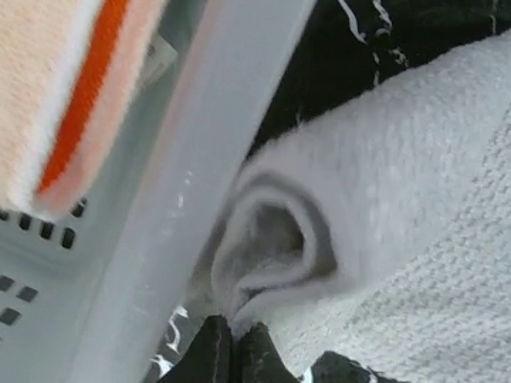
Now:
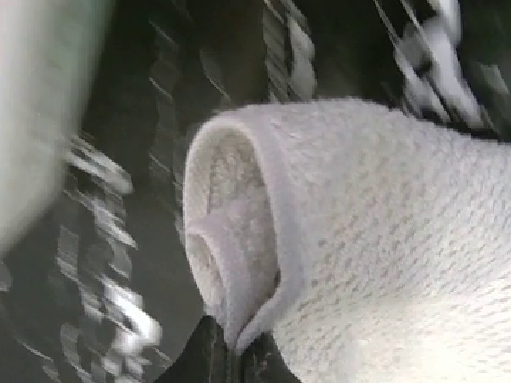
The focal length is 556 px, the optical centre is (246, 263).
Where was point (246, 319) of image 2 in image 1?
moved
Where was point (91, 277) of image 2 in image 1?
hidden
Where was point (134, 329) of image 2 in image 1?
out of view
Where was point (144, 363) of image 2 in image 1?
out of view
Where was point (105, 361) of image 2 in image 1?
out of view
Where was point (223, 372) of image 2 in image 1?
on the gripper
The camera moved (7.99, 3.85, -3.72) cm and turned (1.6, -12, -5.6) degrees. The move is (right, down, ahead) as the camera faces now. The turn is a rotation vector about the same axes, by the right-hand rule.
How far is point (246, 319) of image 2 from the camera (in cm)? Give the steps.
Same point in image 1: it moved, so can't triangulate
Estimated depth ≈ 13.2 cm
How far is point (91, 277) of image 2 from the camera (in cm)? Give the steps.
Same point in image 1: hidden, so can't triangulate
Estimated depth ≈ 29.6 cm
